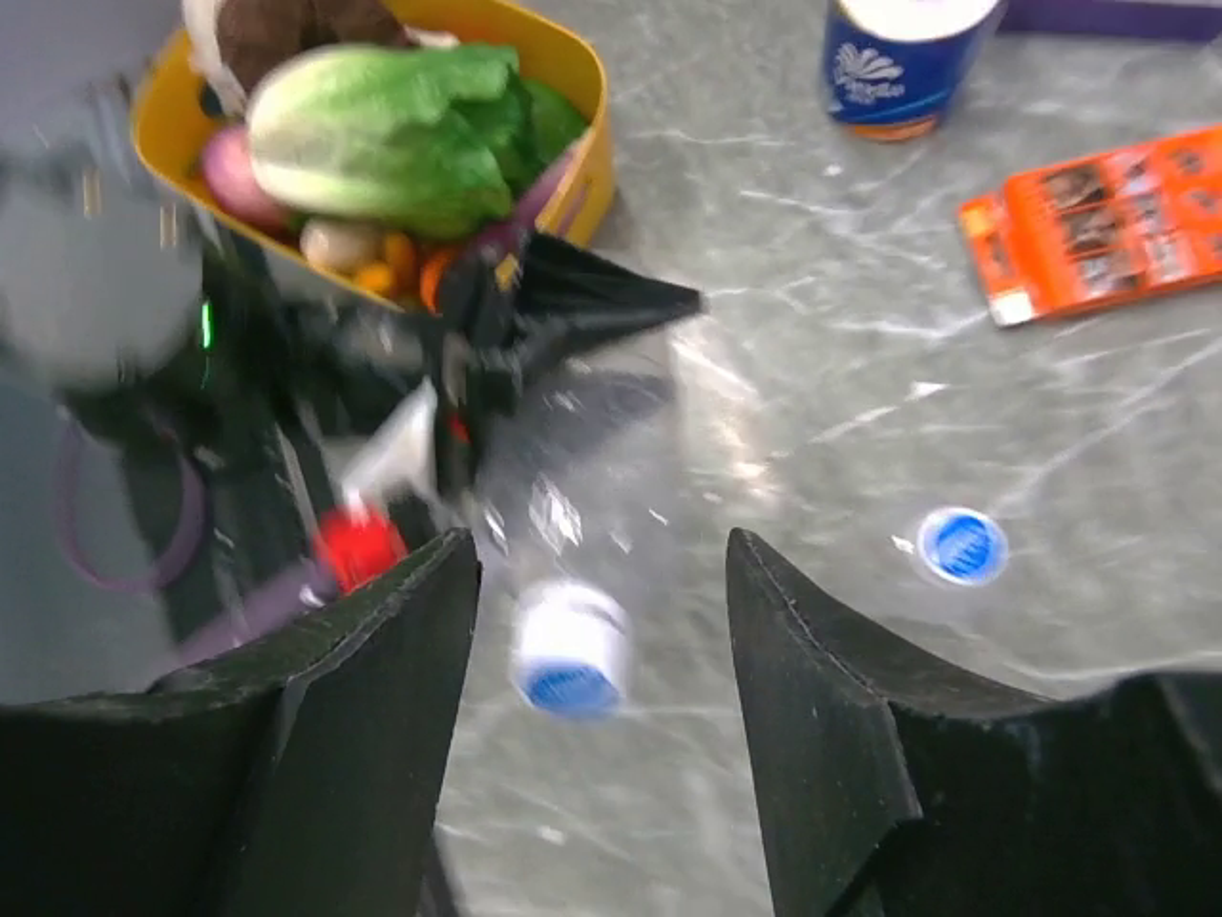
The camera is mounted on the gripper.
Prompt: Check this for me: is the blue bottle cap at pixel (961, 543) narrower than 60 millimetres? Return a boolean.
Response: True

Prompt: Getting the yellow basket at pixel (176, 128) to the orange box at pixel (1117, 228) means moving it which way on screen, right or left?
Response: right

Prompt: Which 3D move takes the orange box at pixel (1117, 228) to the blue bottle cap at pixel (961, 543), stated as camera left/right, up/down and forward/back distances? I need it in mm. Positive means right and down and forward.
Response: -193, 182, -199

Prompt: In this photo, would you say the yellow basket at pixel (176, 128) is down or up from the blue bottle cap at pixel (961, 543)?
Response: up

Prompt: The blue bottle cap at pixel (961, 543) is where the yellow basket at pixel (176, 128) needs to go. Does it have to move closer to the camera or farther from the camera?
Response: closer

